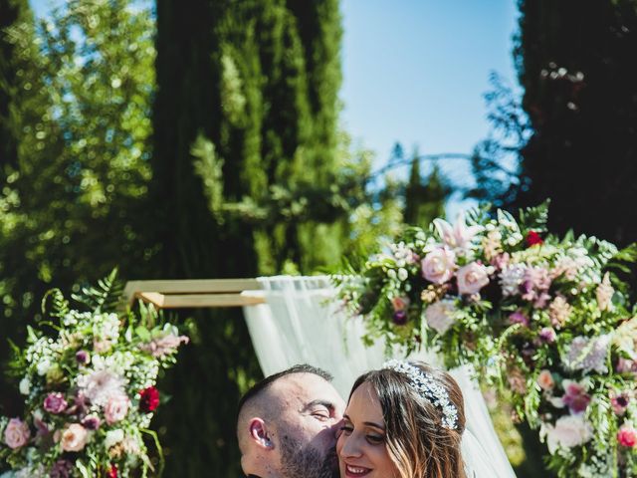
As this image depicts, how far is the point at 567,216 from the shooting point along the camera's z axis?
475 cm

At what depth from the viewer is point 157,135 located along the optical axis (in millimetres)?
7230

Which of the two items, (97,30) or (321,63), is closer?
(321,63)

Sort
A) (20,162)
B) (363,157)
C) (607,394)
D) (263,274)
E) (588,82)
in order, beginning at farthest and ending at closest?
(363,157) → (20,162) → (263,274) → (588,82) → (607,394)

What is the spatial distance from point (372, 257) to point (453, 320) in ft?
1.62

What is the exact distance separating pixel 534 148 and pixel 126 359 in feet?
8.76

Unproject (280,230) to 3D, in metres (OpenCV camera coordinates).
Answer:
(-0.32, -0.07, 6.78)

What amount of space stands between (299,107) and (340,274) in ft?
11.7

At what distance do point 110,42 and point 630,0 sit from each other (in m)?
5.93

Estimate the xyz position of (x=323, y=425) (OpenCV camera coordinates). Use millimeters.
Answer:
(22, 737, 3219)

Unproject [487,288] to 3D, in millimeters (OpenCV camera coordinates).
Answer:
(757, 221, 3652)

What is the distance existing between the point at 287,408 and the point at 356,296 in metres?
0.68

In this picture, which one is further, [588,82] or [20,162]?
[20,162]

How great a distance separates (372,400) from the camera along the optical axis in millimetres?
2795

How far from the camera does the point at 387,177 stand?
9.38m

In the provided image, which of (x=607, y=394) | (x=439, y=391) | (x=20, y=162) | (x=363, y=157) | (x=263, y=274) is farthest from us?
(x=363, y=157)

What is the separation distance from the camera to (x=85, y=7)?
8719 mm

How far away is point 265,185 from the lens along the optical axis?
680 centimetres

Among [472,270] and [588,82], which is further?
[588,82]

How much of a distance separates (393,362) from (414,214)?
4083mm

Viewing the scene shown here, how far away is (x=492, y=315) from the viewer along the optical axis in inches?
141

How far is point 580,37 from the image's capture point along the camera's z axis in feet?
15.8

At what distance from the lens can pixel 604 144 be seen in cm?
463
